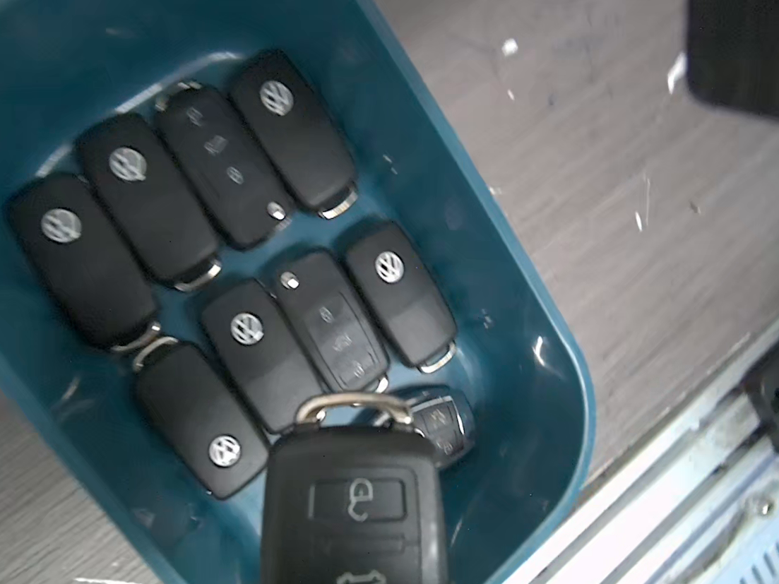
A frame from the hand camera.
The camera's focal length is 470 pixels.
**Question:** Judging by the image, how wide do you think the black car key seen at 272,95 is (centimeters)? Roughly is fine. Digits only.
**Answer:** 3

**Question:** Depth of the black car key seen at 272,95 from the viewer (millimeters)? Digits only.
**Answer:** 205

